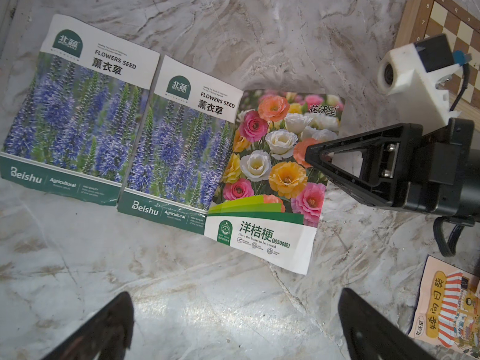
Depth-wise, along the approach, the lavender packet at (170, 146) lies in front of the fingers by 166 millimetres.
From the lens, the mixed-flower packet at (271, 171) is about 223 millimetres away.
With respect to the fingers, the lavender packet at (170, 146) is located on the left.
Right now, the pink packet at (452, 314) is 404 millimetres from the gripper tips.
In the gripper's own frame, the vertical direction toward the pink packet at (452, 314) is down.
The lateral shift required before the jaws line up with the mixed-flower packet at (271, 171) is 37 millimetres right.
